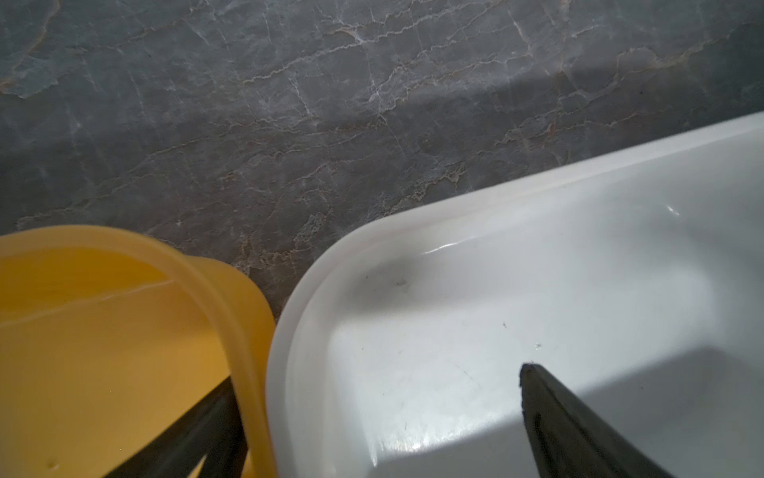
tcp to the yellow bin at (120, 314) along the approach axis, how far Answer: 3.8 centimeters
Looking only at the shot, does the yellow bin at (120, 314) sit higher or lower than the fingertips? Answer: higher
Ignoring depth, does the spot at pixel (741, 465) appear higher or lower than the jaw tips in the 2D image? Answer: lower
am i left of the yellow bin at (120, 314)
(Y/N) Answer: N
